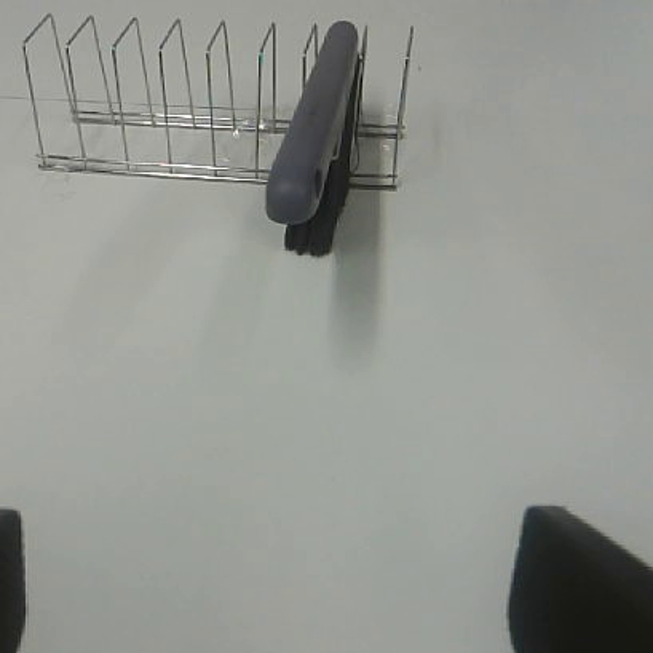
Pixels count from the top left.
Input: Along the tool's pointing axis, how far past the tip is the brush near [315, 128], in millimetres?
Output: Roughly 371 millimetres.
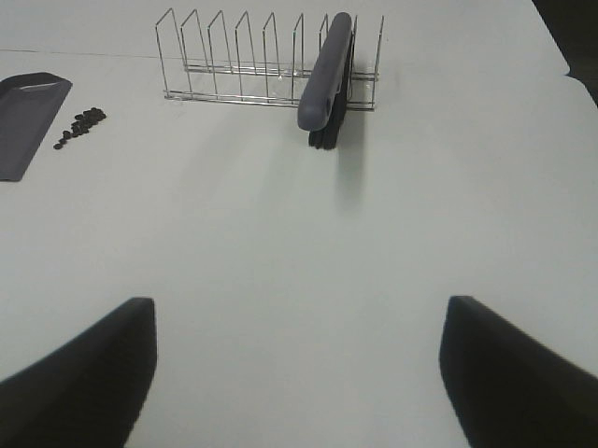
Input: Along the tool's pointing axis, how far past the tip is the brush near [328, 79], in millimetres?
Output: Roughly 360 millimetres.
